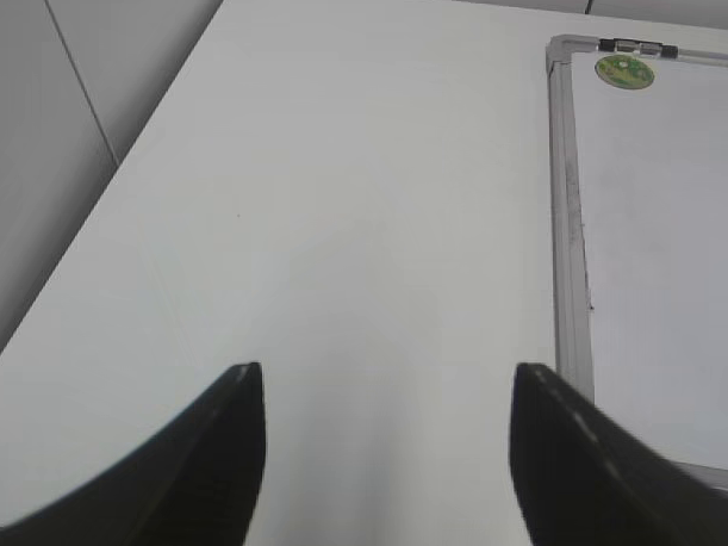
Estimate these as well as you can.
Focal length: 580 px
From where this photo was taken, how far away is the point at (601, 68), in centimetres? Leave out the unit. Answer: 58.5
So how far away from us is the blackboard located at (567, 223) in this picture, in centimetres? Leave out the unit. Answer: 45.8
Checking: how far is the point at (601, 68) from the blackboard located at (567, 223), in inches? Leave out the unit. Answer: 8.8
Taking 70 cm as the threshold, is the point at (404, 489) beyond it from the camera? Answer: No.
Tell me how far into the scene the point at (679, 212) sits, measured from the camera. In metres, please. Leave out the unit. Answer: 0.467
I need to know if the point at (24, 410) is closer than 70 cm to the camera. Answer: Yes.
